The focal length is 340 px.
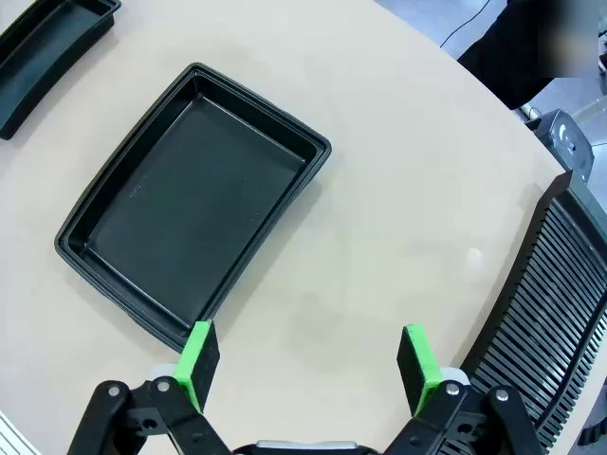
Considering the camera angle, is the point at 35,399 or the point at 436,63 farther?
the point at 436,63

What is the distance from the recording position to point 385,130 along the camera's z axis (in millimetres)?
300

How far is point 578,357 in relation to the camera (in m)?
0.27

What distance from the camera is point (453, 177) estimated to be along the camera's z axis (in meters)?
0.30

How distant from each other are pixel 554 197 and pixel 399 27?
0.840 feet

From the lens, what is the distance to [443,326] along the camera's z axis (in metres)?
0.28

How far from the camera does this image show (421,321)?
0.912 feet

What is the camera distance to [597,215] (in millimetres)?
282

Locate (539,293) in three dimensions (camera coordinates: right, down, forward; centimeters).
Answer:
(23.4, 5.7, 27.8)

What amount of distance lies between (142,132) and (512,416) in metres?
0.28

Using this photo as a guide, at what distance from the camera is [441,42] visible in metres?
1.51

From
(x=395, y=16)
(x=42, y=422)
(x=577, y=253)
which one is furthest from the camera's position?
(x=395, y=16)

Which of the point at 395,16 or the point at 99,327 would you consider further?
the point at 395,16

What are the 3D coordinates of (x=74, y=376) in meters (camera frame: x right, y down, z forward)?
(-0.193, 0.119, 0.222)

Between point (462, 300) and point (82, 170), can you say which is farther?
point (462, 300)

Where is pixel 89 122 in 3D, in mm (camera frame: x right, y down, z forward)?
(-198, -104, 257)

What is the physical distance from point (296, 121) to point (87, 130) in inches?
7.56

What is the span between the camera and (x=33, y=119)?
24.8 centimetres

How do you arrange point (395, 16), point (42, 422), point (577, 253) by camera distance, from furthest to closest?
point (395, 16) → point (577, 253) → point (42, 422)

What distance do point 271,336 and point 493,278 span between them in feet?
0.72

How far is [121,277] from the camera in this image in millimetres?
242

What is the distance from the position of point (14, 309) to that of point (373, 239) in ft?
1.08

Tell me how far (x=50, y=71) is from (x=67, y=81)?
0.03 metres
